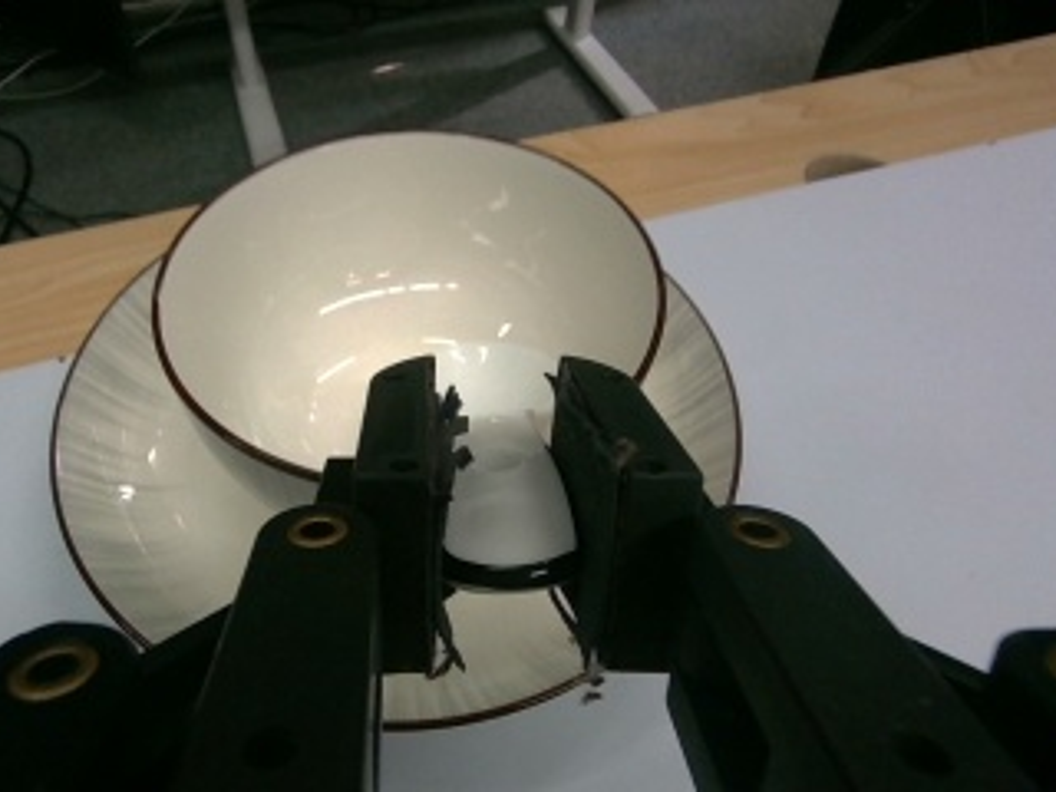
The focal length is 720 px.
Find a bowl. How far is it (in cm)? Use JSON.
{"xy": [400, 245], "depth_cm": 20.4}
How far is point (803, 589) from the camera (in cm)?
6.4
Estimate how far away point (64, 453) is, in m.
0.18
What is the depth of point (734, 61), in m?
1.59
